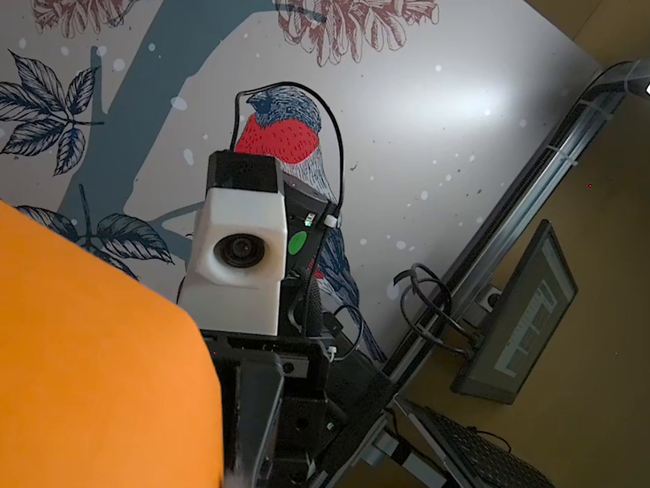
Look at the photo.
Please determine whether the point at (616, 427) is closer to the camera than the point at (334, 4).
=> No.
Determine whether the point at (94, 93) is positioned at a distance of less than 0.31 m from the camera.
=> No.
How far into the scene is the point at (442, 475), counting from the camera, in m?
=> 0.829
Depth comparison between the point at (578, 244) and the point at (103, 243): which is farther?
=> point at (578, 244)
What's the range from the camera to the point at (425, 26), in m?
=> 0.742
